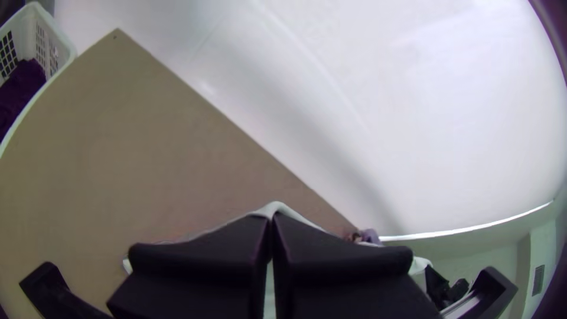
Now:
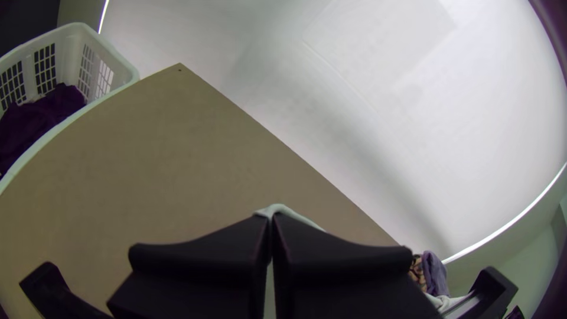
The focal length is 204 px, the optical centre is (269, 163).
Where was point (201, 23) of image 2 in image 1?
out of view
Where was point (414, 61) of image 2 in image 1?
[386, 41]
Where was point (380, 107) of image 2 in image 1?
[330, 85]
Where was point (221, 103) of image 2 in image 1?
[152, 72]
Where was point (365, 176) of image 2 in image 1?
[309, 150]
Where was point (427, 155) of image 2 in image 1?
[384, 145]
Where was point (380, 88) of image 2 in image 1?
[332, 65]
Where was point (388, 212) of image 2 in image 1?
[336, 186]
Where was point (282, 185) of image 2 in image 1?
[202, 161]
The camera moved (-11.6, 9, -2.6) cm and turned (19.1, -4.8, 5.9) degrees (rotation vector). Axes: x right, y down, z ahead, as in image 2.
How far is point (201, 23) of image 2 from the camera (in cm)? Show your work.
Same point in image 1: out of view, so can't triangulate
Depth by eye ≈ 37.2 cm
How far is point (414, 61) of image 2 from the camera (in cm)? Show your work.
Same point in image 1: (386, 41)
Lens distortion: too large to triangulate
Depth by eye ≈ 31.2 cm
